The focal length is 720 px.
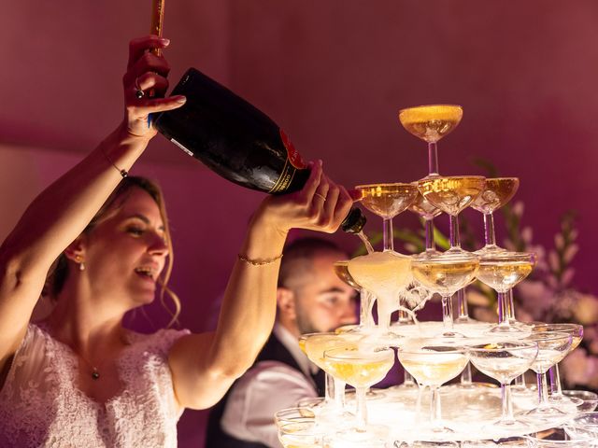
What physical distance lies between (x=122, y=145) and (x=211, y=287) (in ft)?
6.49

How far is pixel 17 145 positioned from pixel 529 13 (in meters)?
2.18

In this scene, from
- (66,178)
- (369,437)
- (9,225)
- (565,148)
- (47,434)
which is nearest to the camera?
(369,437)

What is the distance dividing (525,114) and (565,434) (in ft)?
7.24

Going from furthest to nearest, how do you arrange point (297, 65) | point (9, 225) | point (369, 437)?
point (297, 65) > point (9, 225) > point (369, 437)

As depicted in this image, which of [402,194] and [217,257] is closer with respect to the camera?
[402,194]

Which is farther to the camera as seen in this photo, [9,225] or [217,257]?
[217,257]

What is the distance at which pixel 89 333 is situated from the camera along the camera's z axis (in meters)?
1.71

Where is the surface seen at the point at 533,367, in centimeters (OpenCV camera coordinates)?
(38, 23, 116)

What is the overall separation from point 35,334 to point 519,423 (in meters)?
1.07

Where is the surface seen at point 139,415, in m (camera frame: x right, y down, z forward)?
(-0.35, 0.43, 1.59)

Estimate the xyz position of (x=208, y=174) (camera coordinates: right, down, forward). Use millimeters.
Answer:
(-389, -216, 3092)

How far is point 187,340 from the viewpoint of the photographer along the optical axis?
176 cm

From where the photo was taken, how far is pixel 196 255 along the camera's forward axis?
3.01 metres

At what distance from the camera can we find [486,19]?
10.5 feet

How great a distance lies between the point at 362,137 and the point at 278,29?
75 centimetres

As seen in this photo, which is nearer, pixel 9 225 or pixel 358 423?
pixel 358 423

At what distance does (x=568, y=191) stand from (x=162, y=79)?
2.39 metres

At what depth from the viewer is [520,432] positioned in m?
1.00

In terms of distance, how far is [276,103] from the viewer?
373cm

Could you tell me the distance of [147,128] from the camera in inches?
44.6

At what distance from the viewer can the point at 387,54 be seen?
11.3 feet

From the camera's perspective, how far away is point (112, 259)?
173 cm
